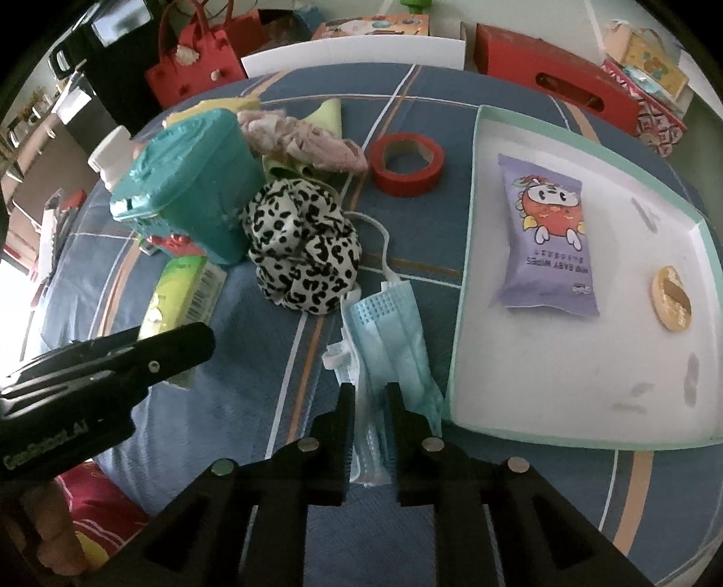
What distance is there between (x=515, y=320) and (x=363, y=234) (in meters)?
0.100

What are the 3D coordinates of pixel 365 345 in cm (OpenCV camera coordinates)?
(0.0, 1.1, 11.4)

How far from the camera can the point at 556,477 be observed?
0.103 m

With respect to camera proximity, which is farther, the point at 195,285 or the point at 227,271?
the point at 227,271

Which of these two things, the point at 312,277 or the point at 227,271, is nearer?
the point at 312,277

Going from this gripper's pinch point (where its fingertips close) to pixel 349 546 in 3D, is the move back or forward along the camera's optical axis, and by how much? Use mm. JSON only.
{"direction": "back", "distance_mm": 25}

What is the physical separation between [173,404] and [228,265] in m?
0.099

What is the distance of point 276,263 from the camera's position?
0.130m

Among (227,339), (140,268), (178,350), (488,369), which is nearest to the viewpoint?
(178,350)

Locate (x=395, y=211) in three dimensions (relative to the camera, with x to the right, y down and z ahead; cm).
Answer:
(1.8, -6.7, 16.6)

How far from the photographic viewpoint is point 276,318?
0.495ft

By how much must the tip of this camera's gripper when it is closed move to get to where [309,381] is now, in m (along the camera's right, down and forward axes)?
(-0.030, -0.004, 0.008)

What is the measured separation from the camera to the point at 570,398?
0.116 m

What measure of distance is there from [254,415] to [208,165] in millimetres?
134

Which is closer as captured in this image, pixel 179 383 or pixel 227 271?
pixel 179 383

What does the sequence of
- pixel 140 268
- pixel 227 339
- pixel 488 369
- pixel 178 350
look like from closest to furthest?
pixel 178 350
pixel 488 369
pixel 227 339
pixel 140 268

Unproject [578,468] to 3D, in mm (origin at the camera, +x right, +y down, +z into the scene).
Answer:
(116, 82, 102)

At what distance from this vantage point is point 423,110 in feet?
0.683

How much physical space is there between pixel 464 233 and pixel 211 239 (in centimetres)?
15.1

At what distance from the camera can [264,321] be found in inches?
5.95

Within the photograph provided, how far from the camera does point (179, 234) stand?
0.421ft

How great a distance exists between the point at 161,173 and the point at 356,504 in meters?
0.192

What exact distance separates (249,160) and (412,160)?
11.5 cm

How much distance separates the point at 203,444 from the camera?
0.424ft

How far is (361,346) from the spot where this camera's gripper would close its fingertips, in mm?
29

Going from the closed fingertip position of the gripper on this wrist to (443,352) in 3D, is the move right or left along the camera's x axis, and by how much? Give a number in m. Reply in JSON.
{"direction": "right", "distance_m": 0.038}

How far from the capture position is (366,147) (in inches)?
7.56
